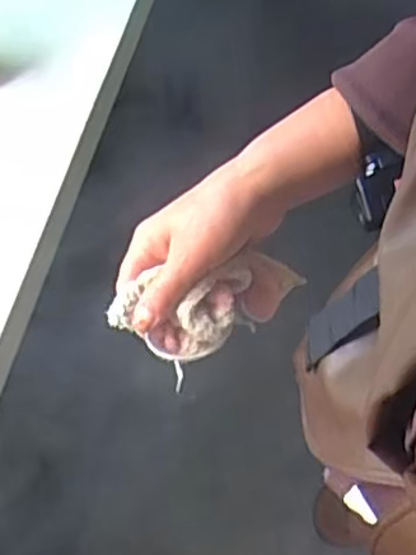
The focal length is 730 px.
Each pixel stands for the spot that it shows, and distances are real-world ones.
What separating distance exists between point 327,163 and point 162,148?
1.805 feet

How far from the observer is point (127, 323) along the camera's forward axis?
508mm

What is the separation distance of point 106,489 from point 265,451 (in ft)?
0.908

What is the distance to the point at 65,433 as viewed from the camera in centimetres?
124.7

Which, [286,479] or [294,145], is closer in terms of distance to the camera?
[294,145]

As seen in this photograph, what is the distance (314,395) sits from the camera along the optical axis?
1.561 feet

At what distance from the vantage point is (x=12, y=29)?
108.5cm

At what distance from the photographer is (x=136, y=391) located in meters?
1.269

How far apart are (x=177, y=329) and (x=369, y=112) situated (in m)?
0.197

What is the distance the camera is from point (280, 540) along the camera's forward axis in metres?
1.321

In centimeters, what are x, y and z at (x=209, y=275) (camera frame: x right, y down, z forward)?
(0.2, -0.2, 49.7)

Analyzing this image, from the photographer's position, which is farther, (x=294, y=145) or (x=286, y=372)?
(x=286, y=372)

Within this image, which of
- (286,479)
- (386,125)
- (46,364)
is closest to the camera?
(386,125)

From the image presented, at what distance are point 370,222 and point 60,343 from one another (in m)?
0.817

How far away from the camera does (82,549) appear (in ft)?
4.131

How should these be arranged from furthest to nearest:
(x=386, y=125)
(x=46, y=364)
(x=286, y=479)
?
(x=286, y=479)
(x=46, y=364)
(x=386, y=125)

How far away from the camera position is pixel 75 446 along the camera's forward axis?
1254 millimetres

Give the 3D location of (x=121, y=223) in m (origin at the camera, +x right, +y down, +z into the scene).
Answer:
(-0.124, -0.081, 1.096)

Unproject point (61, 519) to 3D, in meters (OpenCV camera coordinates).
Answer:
(-0.229, 0.386, 1.254)

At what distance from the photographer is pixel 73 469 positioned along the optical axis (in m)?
1.258

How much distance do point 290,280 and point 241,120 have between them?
1.577 feet

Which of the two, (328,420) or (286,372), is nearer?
(328,420)

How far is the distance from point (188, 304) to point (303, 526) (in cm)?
95.0
